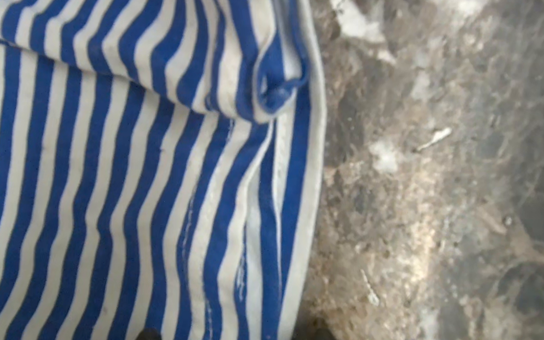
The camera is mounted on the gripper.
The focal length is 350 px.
What's the distance to the spot at pixel (327, 300) from the camera position? (Unit: cm)
Answer:
10.4 cm.
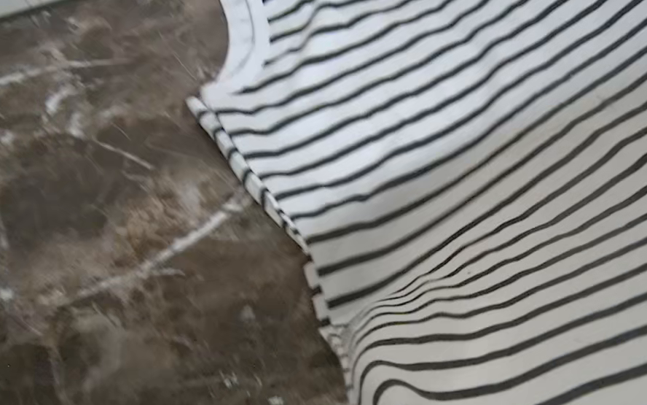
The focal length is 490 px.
What's the distance to the spot at pixel (312, 378) from the camera position? (Unit: cm)
Answer:
25.6 cm.
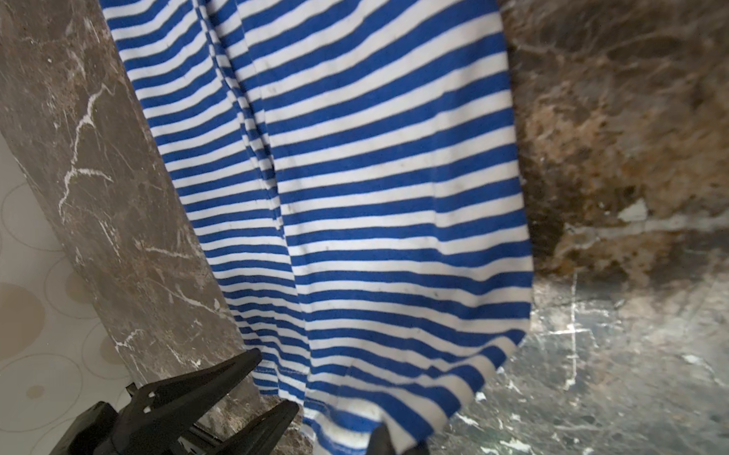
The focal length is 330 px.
What's the distance to the spot at pixel (60, 380) from the camera position? (Unit: cm)
Answer:
55.9 cm.
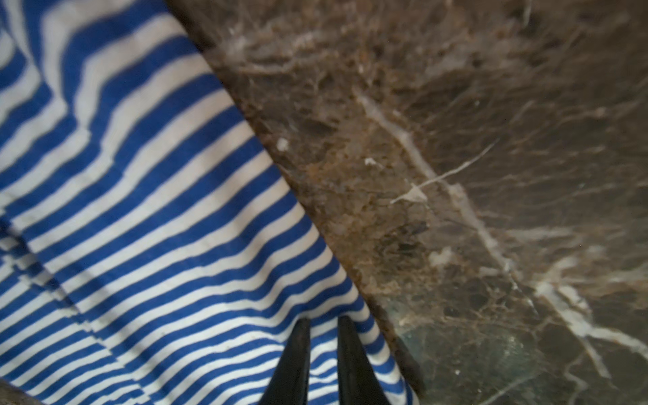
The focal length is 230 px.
What's the distance to the spot at pixel (54, 151) from the camera position? (Unit: cm)
Answer:
6.9 cm.
